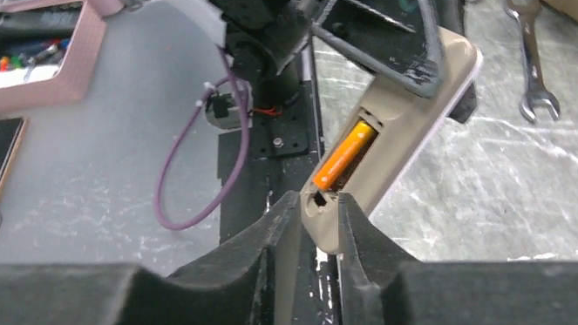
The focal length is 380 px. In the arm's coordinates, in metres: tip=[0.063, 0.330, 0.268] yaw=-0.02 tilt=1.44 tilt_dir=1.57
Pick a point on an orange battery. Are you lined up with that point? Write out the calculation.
Orange battery: pixel (349, 147)
Going straight down, the gripper lands at: (358, 313)
Offset right in the picture ≈ 0.011 m, after correcting for the viewing angle (in raw pixels, the point is left of the landing spot)
Offset up in the picture ≈ 0.047 m
Picture right, in the arm's axes = (cos(yaw), sin(yaw)) = (cos(-0.02), sin(-0.02)) = (1.000, -0.020)
Picture up, in the arm's axes = (-sin(yaw), cos(yaw)) = (0.020, 1.000)
Move = offset right · picture right + offset up · picture up = 0.011 · (1.000, -0.020) + 0.047 · (0.020, 1.000) = (0.012, 0.047) m
Target = tip + move = (0.063, 0.330) + (0.012, 0.047) = (0.075, 0.377) m
Length of the move = √(0.012² + 0.047²) = 0.049 m
Lined up (within 0.02 m)? 0.049 ≥ 0.02, so no
